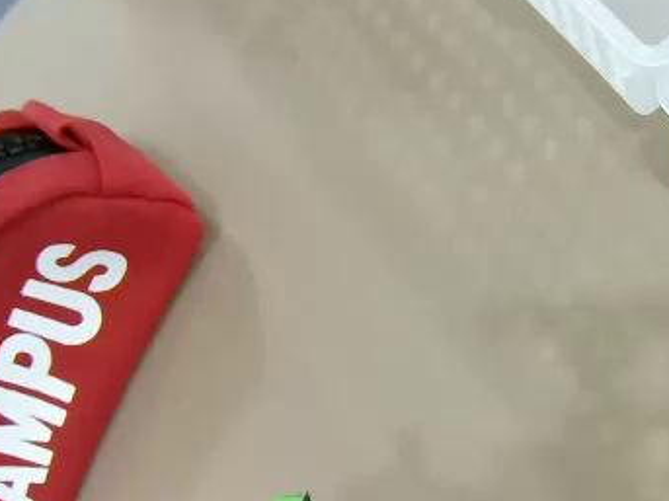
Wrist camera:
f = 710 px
Between the spot at (322, 303) and the spot at (638, 143), the nearer to the camera turns out to be the spot at (638, 143).
Between the spot at (377, 71) and the spot at (67, 123), the nearer to the camera turns out to be the spot at (67, 123).
The spot at (305, 201) is at a depth of 28.0 centimetres.
The spot at (443, 143) and the spot at (322, 303) are 7.6 centimetres apart.
